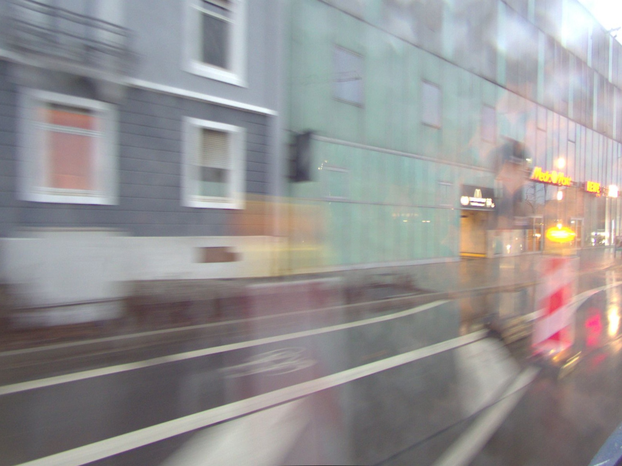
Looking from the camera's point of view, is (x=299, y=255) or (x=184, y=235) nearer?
(x=184, y=235)

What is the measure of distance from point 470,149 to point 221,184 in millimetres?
13095

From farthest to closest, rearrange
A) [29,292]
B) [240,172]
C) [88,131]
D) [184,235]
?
1. [240,172]
2. [184,235]
3. [88,131]
4. [29,292]

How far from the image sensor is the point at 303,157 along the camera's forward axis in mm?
11914

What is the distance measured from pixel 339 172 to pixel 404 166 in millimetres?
3606

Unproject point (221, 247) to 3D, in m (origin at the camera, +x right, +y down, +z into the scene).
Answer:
(-2.52, 0.40, 11.03)

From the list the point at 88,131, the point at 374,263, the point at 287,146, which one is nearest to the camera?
the point at 88,131

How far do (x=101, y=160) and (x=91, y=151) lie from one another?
32 cm

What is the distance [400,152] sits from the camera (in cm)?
1571

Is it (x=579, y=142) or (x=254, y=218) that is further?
(x=579, y=142)

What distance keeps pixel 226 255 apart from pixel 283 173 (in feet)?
9.98

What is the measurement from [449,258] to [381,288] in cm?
932

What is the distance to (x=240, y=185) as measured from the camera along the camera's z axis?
11.4m

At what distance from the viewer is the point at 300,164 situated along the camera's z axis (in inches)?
472

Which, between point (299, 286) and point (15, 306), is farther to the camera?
point (299, 286)

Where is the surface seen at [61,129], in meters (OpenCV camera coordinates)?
(-5.65, -2.26, 8.98)

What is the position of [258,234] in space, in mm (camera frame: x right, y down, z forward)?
(-1578, 54, 11728)

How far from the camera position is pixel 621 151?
32886mm

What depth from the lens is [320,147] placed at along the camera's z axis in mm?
13311

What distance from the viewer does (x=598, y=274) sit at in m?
5.01

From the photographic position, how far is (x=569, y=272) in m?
4.39

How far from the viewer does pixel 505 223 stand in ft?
68.6

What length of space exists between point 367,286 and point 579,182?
25.8 metres
